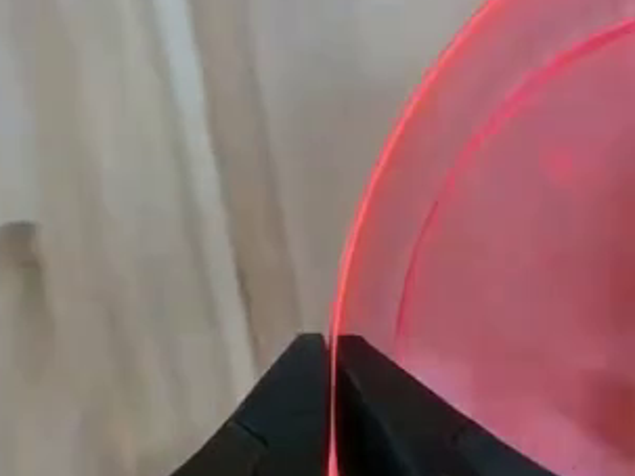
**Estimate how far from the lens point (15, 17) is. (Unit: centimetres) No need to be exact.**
about 15 cm

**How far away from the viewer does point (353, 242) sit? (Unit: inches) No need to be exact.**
about 6 in

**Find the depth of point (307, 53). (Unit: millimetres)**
about 155 mm

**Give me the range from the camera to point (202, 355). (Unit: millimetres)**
about 163 mm

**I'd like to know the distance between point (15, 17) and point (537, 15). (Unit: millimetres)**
about 118 mm

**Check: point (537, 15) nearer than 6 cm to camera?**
no

